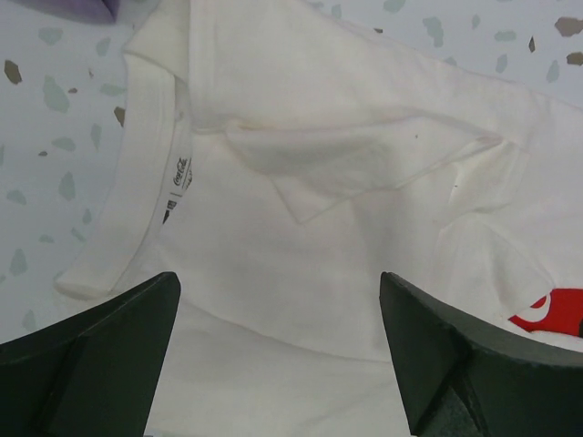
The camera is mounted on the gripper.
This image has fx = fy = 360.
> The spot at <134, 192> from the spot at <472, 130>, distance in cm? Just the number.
21.6
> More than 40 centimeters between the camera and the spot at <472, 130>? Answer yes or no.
No
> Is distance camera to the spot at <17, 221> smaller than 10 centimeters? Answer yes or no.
No
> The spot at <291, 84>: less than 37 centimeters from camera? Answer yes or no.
Yes
